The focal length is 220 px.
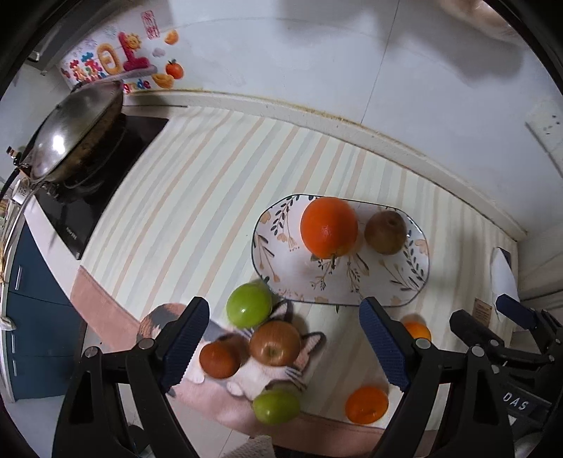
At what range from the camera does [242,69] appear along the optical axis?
0.319 meters

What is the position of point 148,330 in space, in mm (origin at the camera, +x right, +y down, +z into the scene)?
(-216, 146, 275)

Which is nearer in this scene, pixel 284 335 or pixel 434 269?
pixel 284 335

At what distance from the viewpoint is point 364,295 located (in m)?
0.282

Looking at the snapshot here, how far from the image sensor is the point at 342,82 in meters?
0.284

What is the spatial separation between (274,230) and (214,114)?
32.8 cm

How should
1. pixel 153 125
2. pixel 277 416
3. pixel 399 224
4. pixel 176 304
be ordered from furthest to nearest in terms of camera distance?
pixel 153 125
pixel 176 304
pixel 399 224
pixel 277 416

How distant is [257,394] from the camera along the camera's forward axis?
0.248m

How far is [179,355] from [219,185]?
325 mm

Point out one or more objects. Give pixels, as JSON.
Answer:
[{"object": "colourful box", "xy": [116, 60]}, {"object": "wok", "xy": [74, 134]}]

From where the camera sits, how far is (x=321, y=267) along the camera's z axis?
0.998ft

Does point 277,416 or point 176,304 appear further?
point 176,304

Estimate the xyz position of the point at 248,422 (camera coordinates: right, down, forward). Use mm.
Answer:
(-51, 272, 231)

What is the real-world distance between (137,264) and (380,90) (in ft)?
1.651

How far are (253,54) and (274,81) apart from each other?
0.069 m

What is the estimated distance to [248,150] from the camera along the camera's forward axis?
38.3 centimetres

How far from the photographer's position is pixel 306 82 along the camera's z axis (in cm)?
31.2

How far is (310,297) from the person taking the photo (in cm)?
27.4
